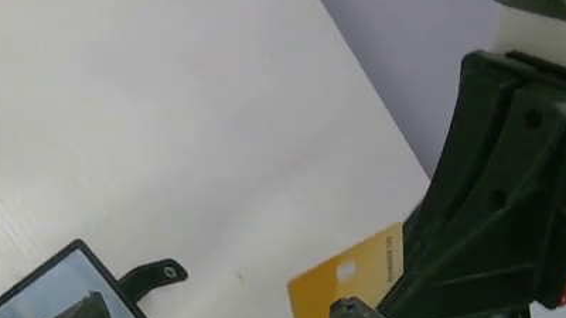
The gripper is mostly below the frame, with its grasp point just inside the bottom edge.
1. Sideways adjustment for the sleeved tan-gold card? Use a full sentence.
Lining my fingers up with the sleeved tan-gold card takes a sideways move of 54 millimeters right.
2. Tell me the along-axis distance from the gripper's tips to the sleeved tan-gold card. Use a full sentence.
The along-axis distance from the fingertips to the sleeved tan-gold card works out to 51 millimeters.
